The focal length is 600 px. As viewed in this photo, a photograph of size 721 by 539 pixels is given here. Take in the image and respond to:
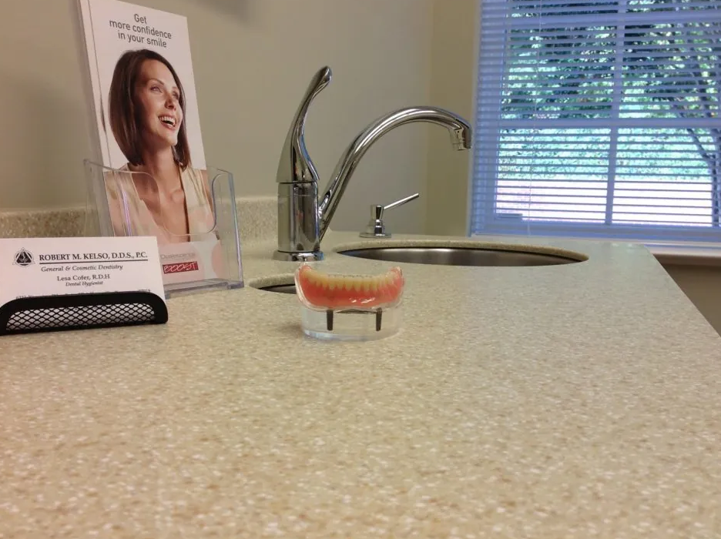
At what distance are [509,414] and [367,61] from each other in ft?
5.10

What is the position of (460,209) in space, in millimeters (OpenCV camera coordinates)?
(384, -230, 2311)

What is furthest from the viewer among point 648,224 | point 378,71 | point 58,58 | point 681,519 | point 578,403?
point 648,224

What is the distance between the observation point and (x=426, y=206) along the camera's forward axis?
234 cm

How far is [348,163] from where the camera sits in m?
0.99

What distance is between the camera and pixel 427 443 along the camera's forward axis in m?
0.28

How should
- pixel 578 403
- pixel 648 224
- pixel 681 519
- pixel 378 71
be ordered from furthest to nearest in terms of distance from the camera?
pixel 648 224 > pixel 378 71 > pixel 578 403 > pixel 681 519

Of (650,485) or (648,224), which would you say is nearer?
(650,485)

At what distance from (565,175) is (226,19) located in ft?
5.66

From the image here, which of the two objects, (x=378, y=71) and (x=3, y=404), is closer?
(x=3, y=404)

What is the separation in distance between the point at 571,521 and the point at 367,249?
41.0 inches

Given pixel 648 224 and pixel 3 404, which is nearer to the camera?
pixel 3 404

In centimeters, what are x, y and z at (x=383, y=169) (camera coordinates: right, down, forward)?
(7, -31, 188)

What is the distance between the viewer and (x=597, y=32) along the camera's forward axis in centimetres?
228

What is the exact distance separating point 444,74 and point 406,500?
220 cm

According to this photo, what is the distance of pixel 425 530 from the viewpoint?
0.68 feet

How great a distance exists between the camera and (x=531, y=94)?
2.37 meters

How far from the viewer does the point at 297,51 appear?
1.27 m

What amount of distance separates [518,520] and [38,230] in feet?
1.96

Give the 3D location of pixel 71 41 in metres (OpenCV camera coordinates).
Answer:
(-0.33, -0.26, 0.69)

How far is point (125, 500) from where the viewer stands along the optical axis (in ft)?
0.74

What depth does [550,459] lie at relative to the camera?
0.26 meters

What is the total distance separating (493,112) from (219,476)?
7.71ft
